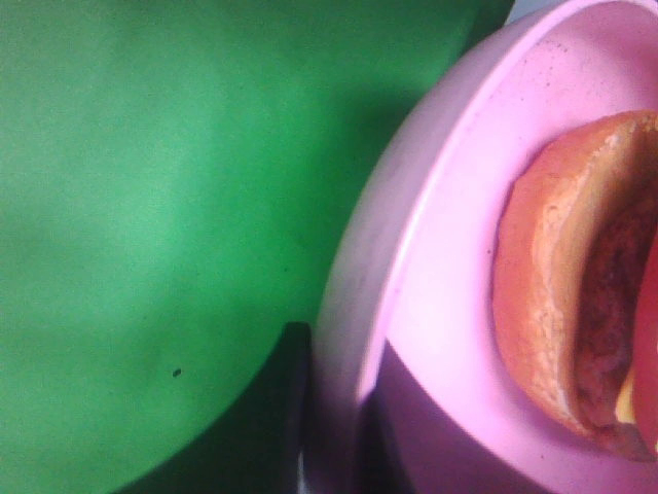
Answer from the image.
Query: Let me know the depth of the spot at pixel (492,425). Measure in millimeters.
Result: 155 mm
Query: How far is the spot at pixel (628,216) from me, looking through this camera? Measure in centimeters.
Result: 13.8 cm
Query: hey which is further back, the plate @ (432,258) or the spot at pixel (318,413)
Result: The plate @ (432,258)
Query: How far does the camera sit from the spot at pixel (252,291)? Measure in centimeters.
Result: 18.7 cm
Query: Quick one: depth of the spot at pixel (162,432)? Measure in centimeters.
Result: 17.7 cm
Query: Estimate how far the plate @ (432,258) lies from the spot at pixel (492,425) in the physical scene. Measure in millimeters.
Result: 58 mm
